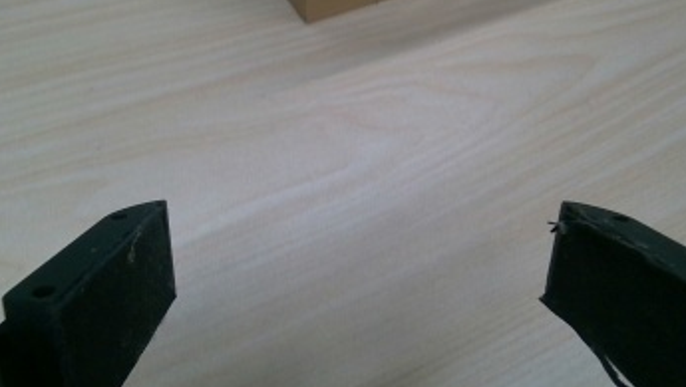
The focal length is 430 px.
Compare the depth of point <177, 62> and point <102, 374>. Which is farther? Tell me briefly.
Point <177, 62>, by depth.

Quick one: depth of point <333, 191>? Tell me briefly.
It's roughly 0.155 m from the lens.

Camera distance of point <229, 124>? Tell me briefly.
I'd say 0.166 m.

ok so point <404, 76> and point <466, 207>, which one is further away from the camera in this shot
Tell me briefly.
Point <404, 76>, I'd say.

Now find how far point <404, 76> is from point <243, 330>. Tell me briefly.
The distance is about 0.122 m.

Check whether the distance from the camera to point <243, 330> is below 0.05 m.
nope

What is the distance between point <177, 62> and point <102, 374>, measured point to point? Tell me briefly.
Looks like 0.145 m.

